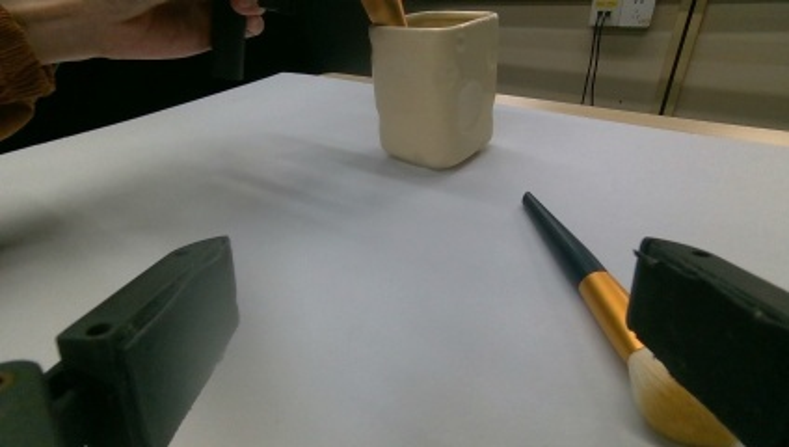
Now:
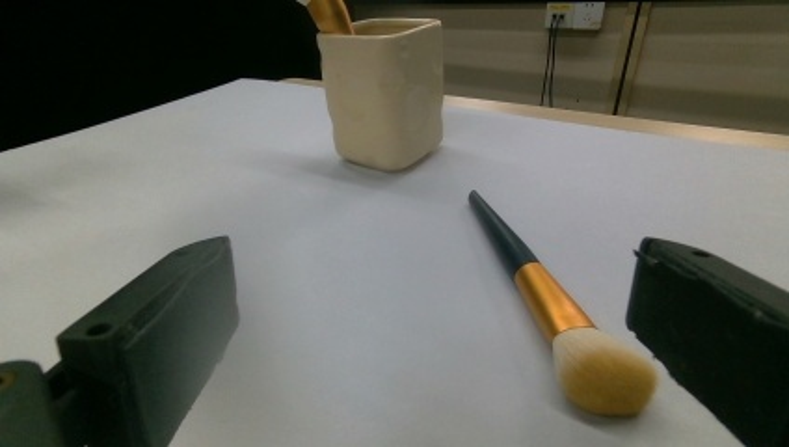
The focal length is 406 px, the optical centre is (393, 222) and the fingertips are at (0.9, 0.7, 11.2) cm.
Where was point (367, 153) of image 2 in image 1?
[415, 150]
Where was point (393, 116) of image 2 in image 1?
[445, 112]
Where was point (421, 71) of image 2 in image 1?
[476, 66]
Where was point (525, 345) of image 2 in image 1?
[594, 360]
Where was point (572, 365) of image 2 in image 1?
[656, 387]
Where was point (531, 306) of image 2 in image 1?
[599, 318]
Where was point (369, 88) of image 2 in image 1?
[422, 82]
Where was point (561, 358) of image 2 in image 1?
[641, 378]
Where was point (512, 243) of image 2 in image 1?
[575, 249]
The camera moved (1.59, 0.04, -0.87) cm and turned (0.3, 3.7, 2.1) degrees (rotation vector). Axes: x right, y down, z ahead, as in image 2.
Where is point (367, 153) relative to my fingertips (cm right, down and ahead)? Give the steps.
Match in image 1: (415, 150)
Lens distortion: small
Corrected for the turn = (415, 150) rotated by (-0.3, -3.7, -2.1) degrees = (386, 152)
Parallax in x = 386 - 367 = 19 px
Pixels from centre = 386 - 393 = -7 px
Depth = (focal length * move right - pixels from centre * move ahead) / parallax = (406 * 1.59 - (-7) * (-0.87)) / 19 = (645.54 - 6.09) / 19 = 639.45 / 19 = 33.7 cm
Right of the camera = (x - centre x) * depth / focal length = (367 - 393) * 33.7 / 406 = -2.2 cm
Down from the camera = (y - centre y) * depth / focal length = (153 - 222) * 33.7 / 406 = -5.7 cm
Offset = (right, down, depth) - fingertips = (-2.2, -5.7, 33.7) - (0.9, 0.7, 11.2) = (-3.1, -6.4, 22.5) cm
Would the fingertips close on that exact spot? no
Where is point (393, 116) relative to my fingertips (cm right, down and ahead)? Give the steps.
Match in image 1: (445, 112)
Lens distortion: small
Corrected for the turn = (445, 112) rotated by (-0.3, -3.7, -2.1) degrees = (414, 114)
Parallax in x = 414 - 393 = 21 px
Pixels from centre = 414 - 393 = 21 px
Depth = (focal length * move right - pixels from centre * move ahead) / parallax = (406 * 1.59 - 21 * (-0.87)) / 21 = (645.54 - (-18.27)) / 21 = 663.81 / 21 = 31.6 cm
Right of the camera = (x - centre x) * depth / focal length = (393 - 393) * 31.6 / 406 = 0.0 cm
Down from the camera = (y - centre y) * depth / focal length = (116 - 222) * 31.6 / 406 = -8.3 cm
Offset = (right, down, depth) - fingertips = (0.0, -8.3, 31.6) - (0.9, 0.7, 11.2) = (-0.9, -9.0, 20.4) cm
Would the fingertips close on that exact spot? no
